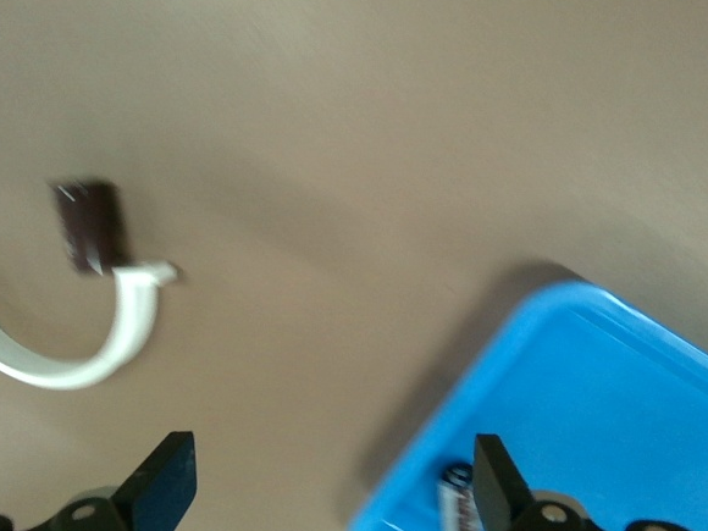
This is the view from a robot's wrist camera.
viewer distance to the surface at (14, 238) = 14 inches
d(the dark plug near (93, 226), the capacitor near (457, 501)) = 12 inches
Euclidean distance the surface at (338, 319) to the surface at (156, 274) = 5 inches
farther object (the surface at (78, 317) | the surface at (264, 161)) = the surface at (78, 317)
